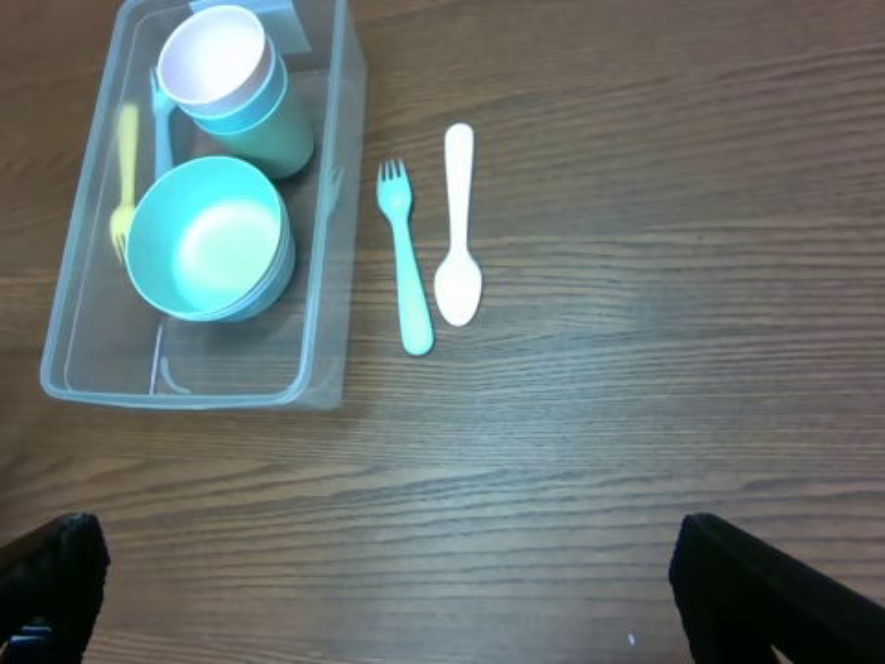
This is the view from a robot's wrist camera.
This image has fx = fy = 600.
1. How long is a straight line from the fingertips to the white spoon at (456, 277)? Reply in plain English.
That's about 0.342m.
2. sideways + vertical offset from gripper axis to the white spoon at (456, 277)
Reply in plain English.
It's 0.052m to the right and 0.071m down.
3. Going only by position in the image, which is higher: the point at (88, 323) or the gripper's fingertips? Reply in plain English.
In the image, the point at (88, 323) appears higher than the gripper's fingertips.
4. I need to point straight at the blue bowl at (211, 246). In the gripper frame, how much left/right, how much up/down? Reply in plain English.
Move 0.135m to the left and 0.064m down.
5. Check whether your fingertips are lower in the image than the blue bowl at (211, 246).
Yes.
